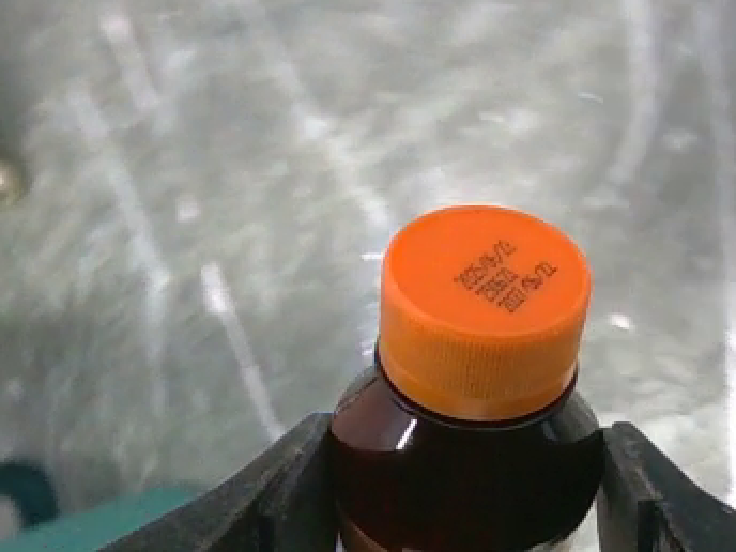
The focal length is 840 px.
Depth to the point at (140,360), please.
0.398 metres
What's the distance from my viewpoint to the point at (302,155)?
0.316 metres
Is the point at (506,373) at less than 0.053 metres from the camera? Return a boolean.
false
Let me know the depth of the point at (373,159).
0.295 metres
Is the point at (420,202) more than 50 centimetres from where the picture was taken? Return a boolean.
false
